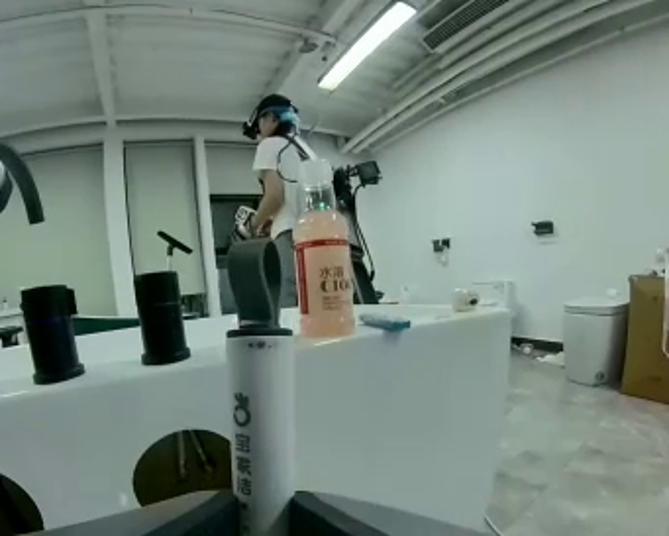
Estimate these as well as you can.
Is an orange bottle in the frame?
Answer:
yep
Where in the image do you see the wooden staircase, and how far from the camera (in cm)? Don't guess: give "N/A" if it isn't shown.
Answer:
N/A
